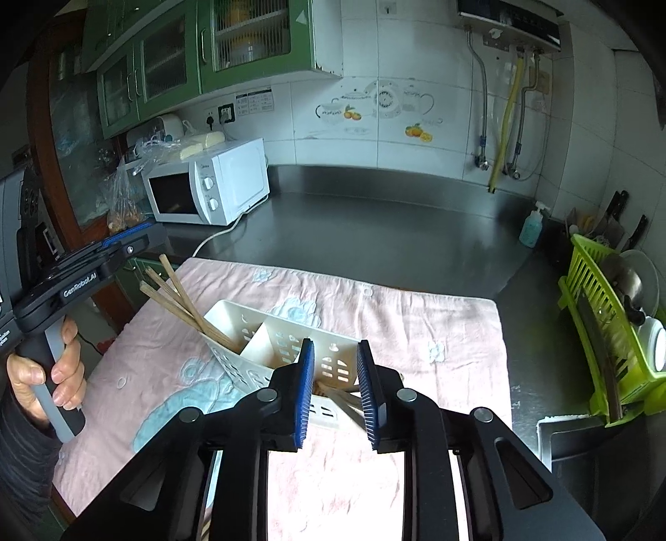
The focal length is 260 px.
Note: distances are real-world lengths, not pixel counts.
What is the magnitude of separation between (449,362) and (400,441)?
1.236ft

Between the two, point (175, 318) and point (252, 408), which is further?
point (175, 318)

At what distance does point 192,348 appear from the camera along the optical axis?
0.42 meters

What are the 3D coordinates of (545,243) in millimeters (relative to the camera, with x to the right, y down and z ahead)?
(755, -139, 665)

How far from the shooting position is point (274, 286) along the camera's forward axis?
1.820ft

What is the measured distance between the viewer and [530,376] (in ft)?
1.17

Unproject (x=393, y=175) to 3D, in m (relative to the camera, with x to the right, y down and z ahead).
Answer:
(0.232, -0.404, 0.887)

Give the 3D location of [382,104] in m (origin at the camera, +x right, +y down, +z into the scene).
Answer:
(0.179, -0.633, 0.737)

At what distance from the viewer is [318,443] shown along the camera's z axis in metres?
0.30

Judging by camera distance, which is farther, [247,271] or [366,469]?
[247,271]

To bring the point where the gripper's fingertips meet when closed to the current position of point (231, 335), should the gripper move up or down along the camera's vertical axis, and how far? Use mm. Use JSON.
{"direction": "down", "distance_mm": 37}

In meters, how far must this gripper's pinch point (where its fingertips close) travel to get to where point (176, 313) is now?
0.21

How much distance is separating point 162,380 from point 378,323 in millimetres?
416

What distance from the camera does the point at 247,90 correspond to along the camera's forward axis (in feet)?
2.58

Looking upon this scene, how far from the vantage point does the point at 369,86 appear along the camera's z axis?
0.70 meters

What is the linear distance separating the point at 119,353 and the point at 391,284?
0.63 meters

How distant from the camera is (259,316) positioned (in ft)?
1.00

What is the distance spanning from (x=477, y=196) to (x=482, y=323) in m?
0.62

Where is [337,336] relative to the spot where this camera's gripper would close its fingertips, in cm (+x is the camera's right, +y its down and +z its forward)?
(0.4, 2.1, 14.1)

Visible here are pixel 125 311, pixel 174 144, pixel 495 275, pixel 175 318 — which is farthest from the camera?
pixel 125 311

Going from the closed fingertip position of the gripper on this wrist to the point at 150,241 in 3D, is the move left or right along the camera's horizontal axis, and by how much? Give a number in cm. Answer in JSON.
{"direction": "left", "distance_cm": 15.1}

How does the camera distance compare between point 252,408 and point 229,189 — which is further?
point 229,189

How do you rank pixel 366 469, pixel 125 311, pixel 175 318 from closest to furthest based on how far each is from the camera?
1. pixel 366 469
2. pixel 175 318
3. pixel 125 311

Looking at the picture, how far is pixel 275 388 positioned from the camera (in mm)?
82

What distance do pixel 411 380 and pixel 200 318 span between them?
31.5 centimetres

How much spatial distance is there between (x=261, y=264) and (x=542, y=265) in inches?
33.48

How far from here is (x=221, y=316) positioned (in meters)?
0.32
